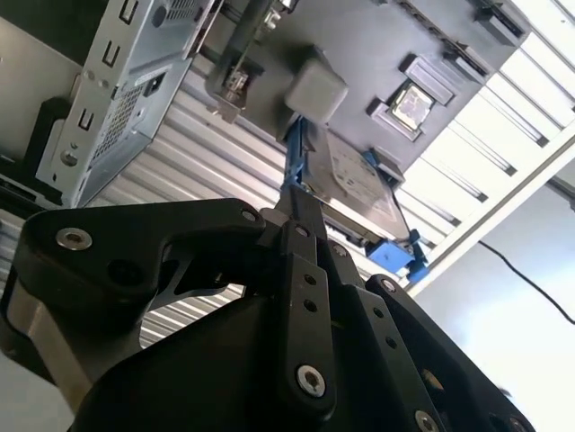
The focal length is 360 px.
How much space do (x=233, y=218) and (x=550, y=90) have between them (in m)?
0.375

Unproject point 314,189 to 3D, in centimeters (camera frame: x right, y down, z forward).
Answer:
(1.8, -1.7, 22.8)

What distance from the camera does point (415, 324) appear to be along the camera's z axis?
99 mm

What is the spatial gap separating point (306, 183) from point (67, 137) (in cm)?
13.8

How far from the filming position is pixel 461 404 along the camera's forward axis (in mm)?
79

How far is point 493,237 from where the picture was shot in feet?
2.019

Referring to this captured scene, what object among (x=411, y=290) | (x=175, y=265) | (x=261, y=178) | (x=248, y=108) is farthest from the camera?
(x=411, y=290)

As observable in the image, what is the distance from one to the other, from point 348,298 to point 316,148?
202mm

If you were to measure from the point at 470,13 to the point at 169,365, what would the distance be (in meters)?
0.352

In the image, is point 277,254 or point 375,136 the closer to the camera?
point 277,254

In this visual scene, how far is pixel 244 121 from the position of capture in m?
0.354

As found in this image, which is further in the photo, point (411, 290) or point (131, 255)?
point (411, 290)

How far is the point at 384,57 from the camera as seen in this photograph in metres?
0.316

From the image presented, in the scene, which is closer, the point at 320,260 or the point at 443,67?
the point at 320,260

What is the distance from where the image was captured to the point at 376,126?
0.348 m

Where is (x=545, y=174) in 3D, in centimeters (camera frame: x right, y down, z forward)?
(27.9, -4.4, 37.9)

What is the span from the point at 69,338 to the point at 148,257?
20 mm

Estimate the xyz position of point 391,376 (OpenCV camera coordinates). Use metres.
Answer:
(0.020, 0.032, 0.069)

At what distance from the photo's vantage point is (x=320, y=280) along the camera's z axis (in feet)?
0.304

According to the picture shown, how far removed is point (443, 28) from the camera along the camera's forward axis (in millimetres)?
303

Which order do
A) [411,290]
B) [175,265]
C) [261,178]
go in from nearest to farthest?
1. [175,265]
2. [261,178]
3. [411,290]

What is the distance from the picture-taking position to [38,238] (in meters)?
0.067

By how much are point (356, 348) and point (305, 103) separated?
154 mm
